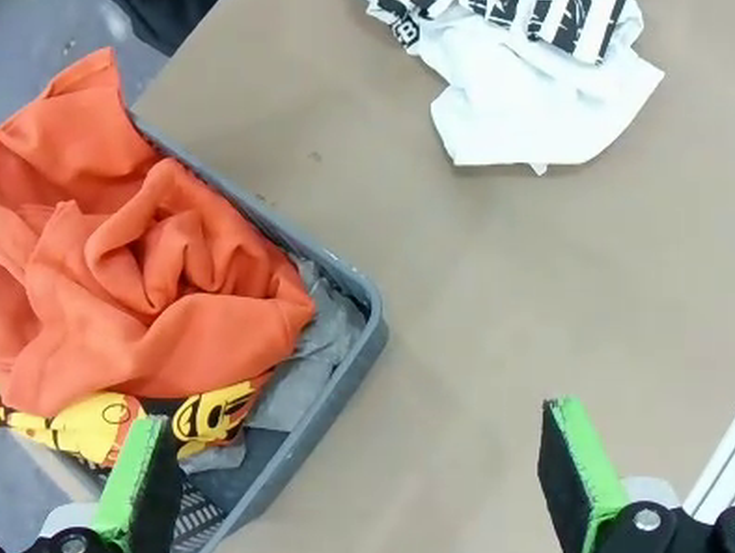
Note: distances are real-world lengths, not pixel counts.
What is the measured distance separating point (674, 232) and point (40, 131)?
503 mm

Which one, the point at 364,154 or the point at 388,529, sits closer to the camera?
the point at 388,529

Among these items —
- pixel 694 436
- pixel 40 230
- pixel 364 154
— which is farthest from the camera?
pixel 364 154

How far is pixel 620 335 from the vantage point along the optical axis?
49.7 centimetres

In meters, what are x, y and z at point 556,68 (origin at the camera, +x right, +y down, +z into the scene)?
(0.154, -0.165, 0.512)

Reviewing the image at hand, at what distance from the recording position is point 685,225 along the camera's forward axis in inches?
19.82

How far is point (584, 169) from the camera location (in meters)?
0.53

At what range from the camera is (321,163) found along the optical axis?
1.852 feet

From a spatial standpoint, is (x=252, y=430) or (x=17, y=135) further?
(x=252, y=430)

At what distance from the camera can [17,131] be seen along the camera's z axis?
0.46 m

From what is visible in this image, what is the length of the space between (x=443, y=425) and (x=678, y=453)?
0.18 m

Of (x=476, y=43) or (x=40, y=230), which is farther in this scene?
(x=476, y=43)

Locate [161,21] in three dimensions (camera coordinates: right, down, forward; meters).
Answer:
(-0.285, -0.346, 0.851)

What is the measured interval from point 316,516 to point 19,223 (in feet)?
1.02

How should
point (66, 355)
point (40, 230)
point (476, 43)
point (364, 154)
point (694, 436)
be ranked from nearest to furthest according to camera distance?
point (66, 355), point (40, 230), point (694, 436), point (476, 43), point (364, 154)

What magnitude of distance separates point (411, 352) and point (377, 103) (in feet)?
0.70

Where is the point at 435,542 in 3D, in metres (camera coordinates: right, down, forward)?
(0.052, 0.205, 0.491)

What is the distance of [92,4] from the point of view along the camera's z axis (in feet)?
5.64

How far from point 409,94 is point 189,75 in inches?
8.40

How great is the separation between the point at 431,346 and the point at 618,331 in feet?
0.48

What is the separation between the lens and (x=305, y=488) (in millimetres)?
516

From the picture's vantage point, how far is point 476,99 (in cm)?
51.8

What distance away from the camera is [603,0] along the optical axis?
509 millimetres
